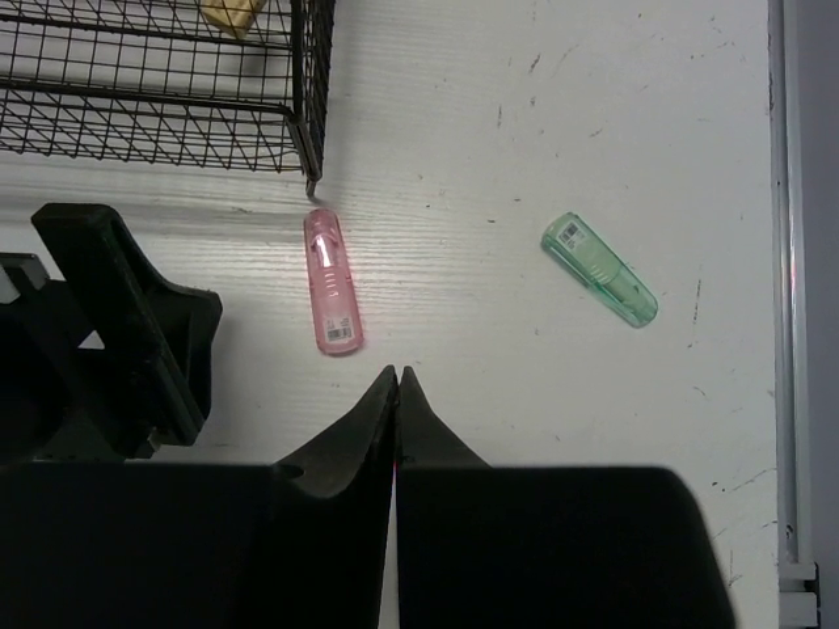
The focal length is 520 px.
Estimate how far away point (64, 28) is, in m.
0.28
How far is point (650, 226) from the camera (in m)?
0.33
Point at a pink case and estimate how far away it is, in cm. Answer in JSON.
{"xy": [338, 334], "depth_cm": 29.2}
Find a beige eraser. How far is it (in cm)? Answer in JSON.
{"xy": [226, 19], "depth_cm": 27.0}
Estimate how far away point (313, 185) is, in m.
0.29
